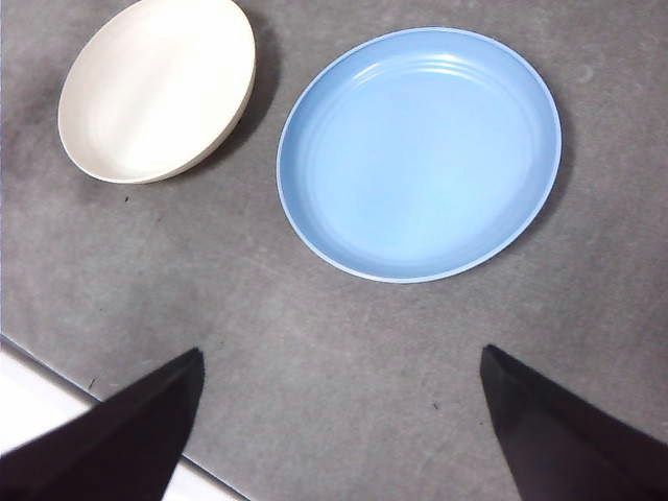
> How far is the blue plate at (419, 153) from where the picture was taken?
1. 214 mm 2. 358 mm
2
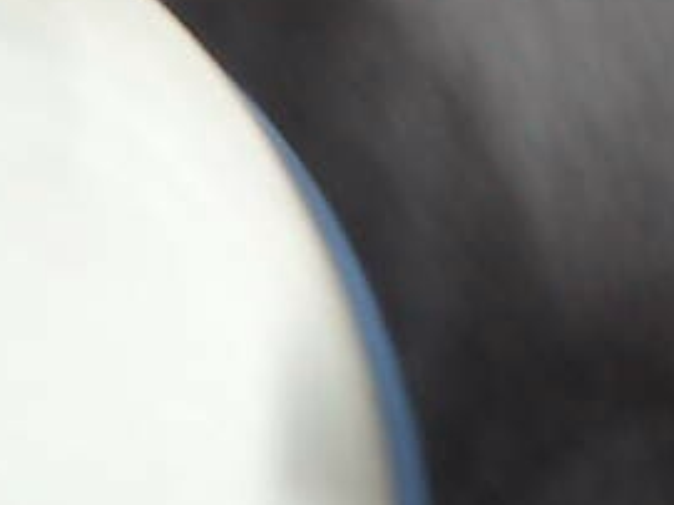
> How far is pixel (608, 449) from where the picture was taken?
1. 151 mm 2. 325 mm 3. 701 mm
1
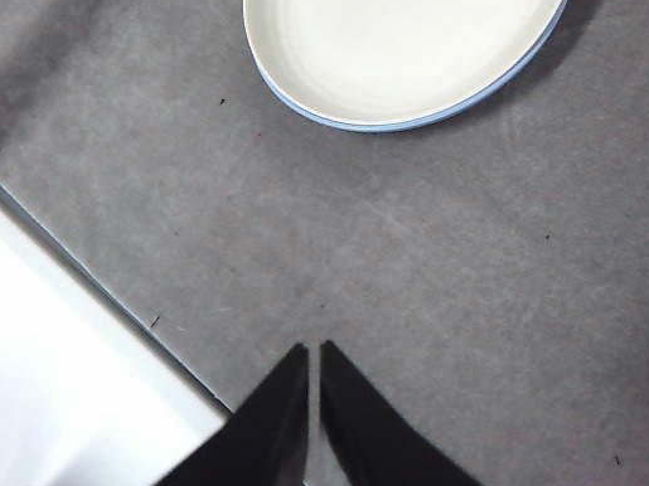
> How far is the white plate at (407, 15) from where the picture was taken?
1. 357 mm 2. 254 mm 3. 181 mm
1
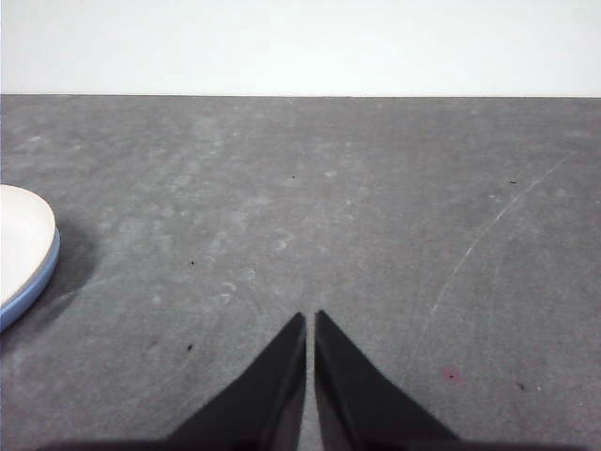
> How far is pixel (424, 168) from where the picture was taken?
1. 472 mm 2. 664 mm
1
